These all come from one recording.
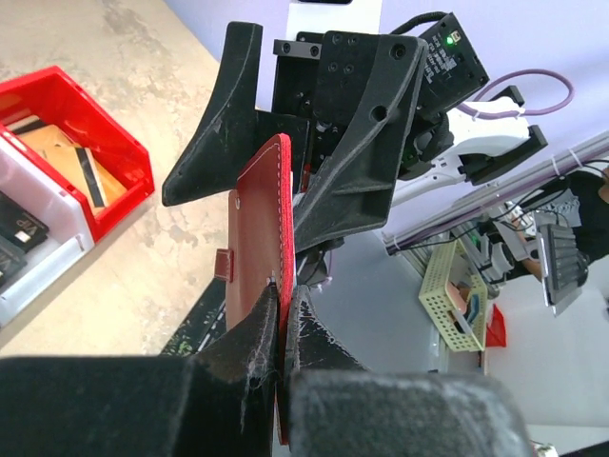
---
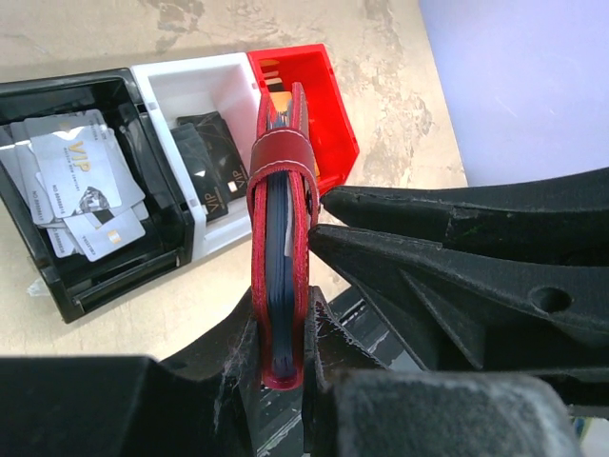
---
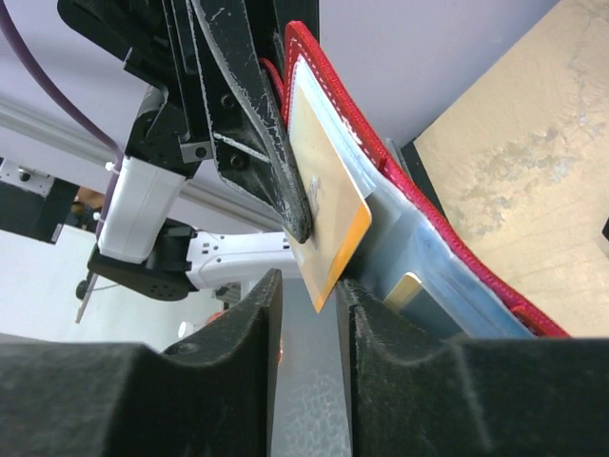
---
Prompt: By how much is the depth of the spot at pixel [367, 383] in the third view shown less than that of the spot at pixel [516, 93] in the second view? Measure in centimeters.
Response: 64.9 cm

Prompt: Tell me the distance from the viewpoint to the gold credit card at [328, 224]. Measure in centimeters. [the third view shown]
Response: Approx. 12.7 cm

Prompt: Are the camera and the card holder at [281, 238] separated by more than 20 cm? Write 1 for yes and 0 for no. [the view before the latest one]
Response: 0

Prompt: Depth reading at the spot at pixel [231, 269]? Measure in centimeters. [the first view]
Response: Approx. 19.6 cm

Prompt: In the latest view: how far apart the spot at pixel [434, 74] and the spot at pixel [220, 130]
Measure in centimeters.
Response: Approx. 54.6 cm

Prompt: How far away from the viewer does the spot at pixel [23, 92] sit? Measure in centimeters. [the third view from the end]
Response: Approx. 40.5 cm

